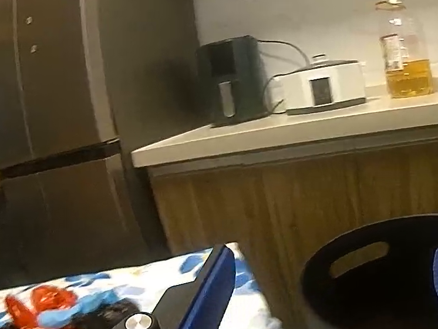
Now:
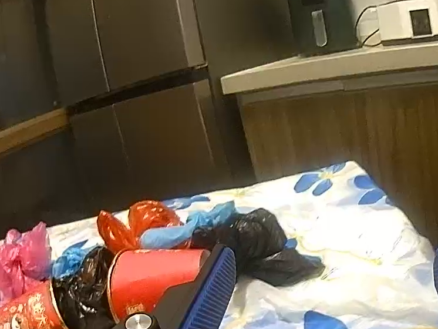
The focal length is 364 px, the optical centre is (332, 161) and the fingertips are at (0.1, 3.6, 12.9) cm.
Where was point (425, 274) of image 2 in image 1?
out of view
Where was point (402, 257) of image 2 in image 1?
out of view
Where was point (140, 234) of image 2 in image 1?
[37, 315]
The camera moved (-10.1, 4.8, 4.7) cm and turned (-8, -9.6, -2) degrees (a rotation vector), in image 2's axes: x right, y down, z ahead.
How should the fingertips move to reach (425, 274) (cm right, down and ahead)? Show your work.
In image 1: out of view, so can't triangulate
Depth ≈ 28.5 cm
Right of the camera ≈ 7.7 cm
Down from the camera ≈ 9.3 cm
Offset = (right, down, depth) - fingertips = (7.7, 9.3, 28.5) - (0.1, 3.6, 12.9) = (7.6, 5.7, 15.6) cm
Between the fingers? no
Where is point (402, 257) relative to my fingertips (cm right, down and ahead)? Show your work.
In image 1: out of view, so can't triangulate
Depth ≈ 33.2 cm
Right of the camera ≈ 6.6 cm
Down from the camera ≈ 9.0 cm
Offset = (right, down, depth) - fingertips = (6.6, 9.0, 33.2) - (0.1, 3.6, 12.9) = (6.5, 5.4, 20.3) cm
Between the fingers? no
